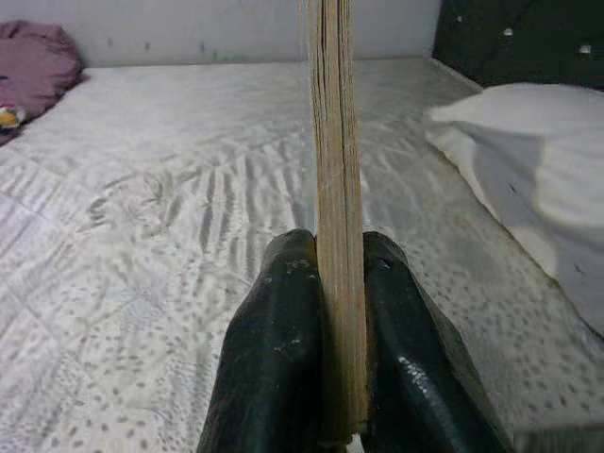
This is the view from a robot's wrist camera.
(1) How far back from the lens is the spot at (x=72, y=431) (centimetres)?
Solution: The depth of the spot at (x=72, y=431) is 34.4 centimetres.
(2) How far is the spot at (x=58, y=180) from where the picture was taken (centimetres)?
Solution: The distance from the camera to the spot at (x=58, y=180) is 70.3 centimetres.
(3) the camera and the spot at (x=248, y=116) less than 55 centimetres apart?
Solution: no
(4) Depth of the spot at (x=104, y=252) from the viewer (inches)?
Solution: Along the camera's viewing axis, the spot at (x=104, y=252) is 21.3 inches out.
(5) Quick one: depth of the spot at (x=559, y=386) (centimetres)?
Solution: The spot at (x=559, y=386) sits 38.2 centimetres from the camera.
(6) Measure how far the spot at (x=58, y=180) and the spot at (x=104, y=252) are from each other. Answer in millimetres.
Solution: Measured point to point, the spot at (x=58, y=180) and the spot at (x=104, y=252) are 264 millimetres apart.
